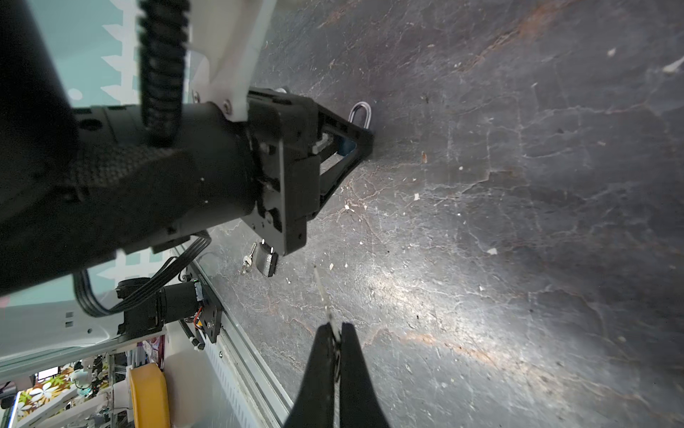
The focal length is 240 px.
Please verify whether the lens is less than 26 cm from the spot at pixel 596,35.
yes
Is it the case that the spot at pixel 233,146 lies farther from the camera than the spot at pixel 123,91?
no
Quick one: depth of the spot at pixel 565,358? (in centimeters)
about 11.6 cm
How much more distant than the spot at pixel 604,185 is the spot at pixel 398,111? (in centimeters)
about 6.7 cm
please estimate depth for the spot at pixel 57,274
(in centimeters)
about 7.5 cm
